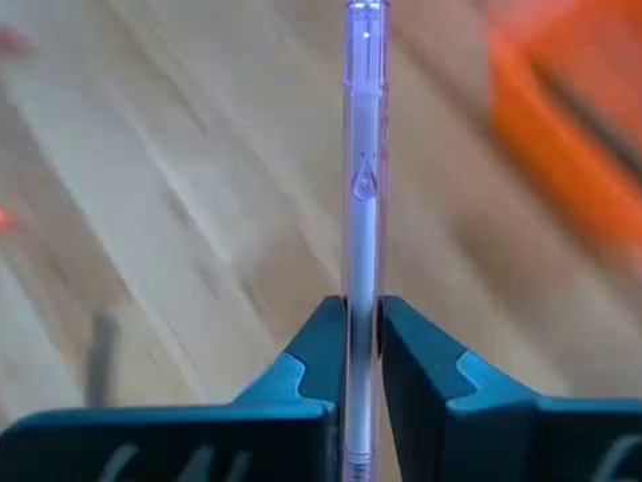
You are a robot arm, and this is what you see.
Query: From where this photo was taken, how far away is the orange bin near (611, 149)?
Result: The orange bin near (611, 149) appears at a camera distance of 20.6 centimetres.
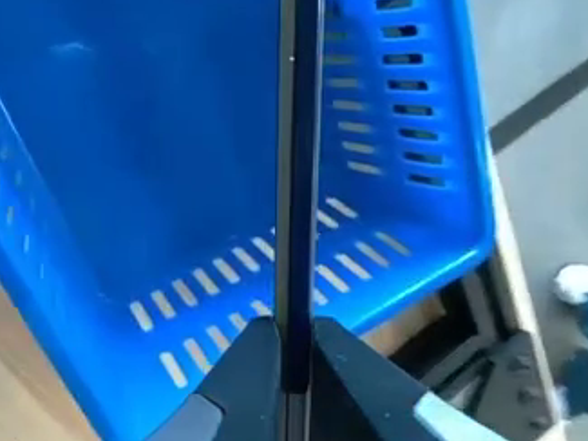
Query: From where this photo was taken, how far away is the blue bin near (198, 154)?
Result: The blue bin near (198, 154) appears at a camera distance of 17.6 centimetres.
